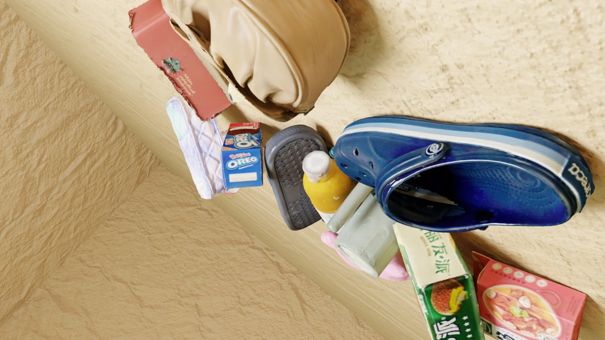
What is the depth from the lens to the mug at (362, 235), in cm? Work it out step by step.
Edge pixels: (338, 208), (397, 252)
Physical span across the view ≈ 10.2 cm
Apparent span = √((397 - 338)² + (252 - 208)²) = 74 px
Focal length ≈ 430 px
Distance = focal length × physical span / apparent span = 430 × 10.2 / 74 = 59.3 cm
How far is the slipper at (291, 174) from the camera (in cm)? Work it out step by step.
Edge pixels: (297, 124), (297, 230)
Physical span across the view ≈ 16.8 cm
Apparent span = 230 - 124 = 106 px
Distance = focal length × physical span / apparent span = 430 × 16.8 / 106 = 68.2 cm
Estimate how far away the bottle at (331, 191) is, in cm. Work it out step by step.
Edge pixels: (302, 161), (342, 203)
Physical span across the view ≈ 8.4 cm
Apparent span = √((342 - 302)² + (203 - 161)²) = 58 px
Distance = focal length × physical span / apparent span = 430 × 8.4 / 58 = 62.3 cm
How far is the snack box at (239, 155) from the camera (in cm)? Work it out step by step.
Edge pixels: (241, 123), (242, 187)
Physical span across the view ≈ 10.0 cm
Apparent span = √((242 - 241)² + (187 - 123)²) = 64 px
Distance = focal length × physical span / apparent span = 430 × 10.0 / 64 = 67.2 cm
